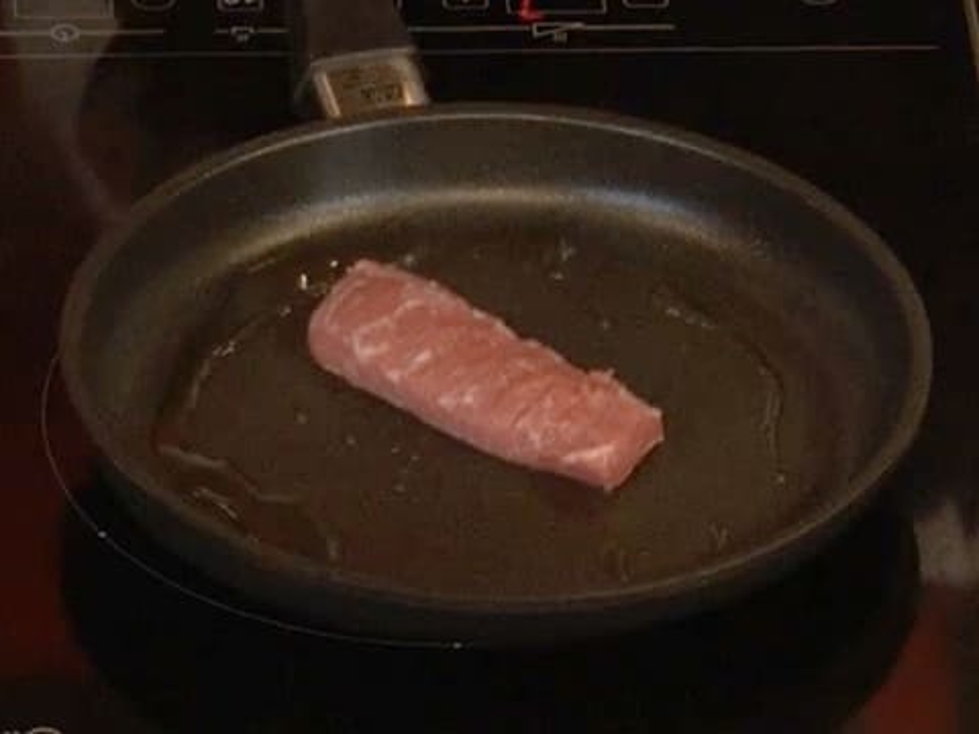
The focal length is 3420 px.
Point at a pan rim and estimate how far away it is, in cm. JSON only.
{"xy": [519, 606], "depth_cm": 98.3}
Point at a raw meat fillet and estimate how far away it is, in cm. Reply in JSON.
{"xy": [480, 376], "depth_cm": 112.1}
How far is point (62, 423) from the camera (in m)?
1.11
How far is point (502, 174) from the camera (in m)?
1.21
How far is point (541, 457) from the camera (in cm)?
109.7
